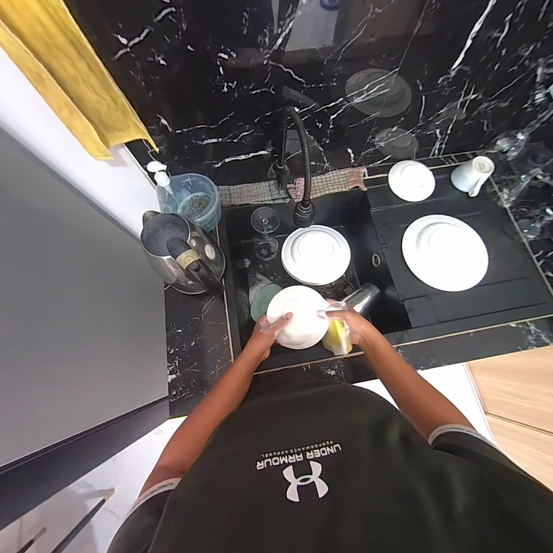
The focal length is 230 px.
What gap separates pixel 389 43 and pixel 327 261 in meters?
0.50

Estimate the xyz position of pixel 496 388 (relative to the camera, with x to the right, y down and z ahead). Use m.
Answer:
(1.095, 0.559, 1.160)

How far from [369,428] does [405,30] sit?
2.104ft

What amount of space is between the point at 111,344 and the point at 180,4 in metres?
0.71

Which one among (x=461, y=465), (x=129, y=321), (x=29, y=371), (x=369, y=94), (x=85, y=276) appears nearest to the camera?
(x=461, y=465)

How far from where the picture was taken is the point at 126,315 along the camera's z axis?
0.67 m

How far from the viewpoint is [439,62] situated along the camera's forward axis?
48.1 centimetres

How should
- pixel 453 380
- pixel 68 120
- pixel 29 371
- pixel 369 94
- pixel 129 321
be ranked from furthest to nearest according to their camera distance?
pixel 453 380 → pixel 129 321 → pixel 369 94 → pixel 29 371 → pixel 68 120

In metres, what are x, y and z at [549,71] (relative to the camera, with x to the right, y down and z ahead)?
(0.662, -0.497, 0.566)

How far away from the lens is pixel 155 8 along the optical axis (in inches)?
13.31

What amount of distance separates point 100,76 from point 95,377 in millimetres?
636

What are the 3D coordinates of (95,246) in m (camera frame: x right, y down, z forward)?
(-0.465, -0.077, 0.599)

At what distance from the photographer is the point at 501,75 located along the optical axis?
1.755 ft

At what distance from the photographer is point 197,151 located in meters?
0.64

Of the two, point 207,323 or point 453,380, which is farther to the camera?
point 453,380

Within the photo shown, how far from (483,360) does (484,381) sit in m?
0.12

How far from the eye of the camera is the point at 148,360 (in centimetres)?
70.4

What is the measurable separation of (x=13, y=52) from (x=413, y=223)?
85.8 cm

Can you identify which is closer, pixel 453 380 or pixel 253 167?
pixel 253 167

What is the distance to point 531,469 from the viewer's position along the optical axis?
973 millimetres

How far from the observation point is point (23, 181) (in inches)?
17.82

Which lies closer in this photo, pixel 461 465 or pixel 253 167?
pixel 461 465

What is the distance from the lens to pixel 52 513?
115.2 cm
